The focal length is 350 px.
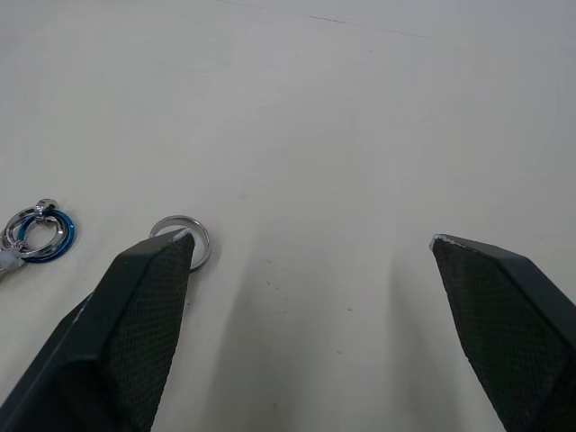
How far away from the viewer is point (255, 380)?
106mm

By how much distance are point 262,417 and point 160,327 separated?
0.046m

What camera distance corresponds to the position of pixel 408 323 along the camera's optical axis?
118 millimetres

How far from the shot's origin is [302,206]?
0.471 ft

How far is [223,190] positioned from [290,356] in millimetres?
71

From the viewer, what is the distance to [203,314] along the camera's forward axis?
0.116 metres

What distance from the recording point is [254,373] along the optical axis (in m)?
0.107

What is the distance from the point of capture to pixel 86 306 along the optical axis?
0.062 meters

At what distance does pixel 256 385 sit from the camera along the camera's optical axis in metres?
0.105

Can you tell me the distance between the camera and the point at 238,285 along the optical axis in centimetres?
12.3

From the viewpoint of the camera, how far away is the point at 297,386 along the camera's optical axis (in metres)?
0.105

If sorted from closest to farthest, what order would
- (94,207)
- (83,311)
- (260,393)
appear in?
(83,311)
(260,393)
(94,207)

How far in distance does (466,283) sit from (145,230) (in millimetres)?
109

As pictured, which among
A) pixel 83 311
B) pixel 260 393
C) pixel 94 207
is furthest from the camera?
pixel 94 207

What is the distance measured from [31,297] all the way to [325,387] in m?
0.101

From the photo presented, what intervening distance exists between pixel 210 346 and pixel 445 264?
0.075 meters

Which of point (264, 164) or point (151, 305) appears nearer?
point (151, 305)

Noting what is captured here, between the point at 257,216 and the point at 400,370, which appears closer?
the point at 400,370

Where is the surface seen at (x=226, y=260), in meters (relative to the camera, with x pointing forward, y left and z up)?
(0.128, 0.022, -0.016)

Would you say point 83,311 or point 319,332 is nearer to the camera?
point 83,311

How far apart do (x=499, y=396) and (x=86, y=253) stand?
13.1cm

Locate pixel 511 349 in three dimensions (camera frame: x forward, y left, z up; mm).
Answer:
(68, -44, -26)

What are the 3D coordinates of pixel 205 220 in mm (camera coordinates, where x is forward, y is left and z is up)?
(137, 31, -1)
